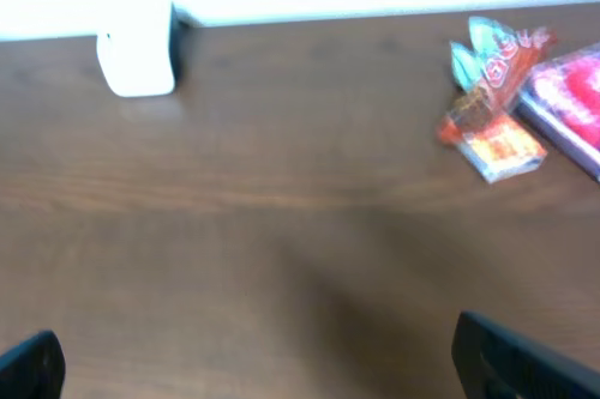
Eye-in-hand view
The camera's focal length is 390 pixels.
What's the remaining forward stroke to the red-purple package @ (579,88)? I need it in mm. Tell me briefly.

The red-purple package @ (579,88) is 304 millimeters ahead.

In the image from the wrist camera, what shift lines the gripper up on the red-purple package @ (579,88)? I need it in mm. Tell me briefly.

306 millimeters right and 29 millimeters up, roughly.

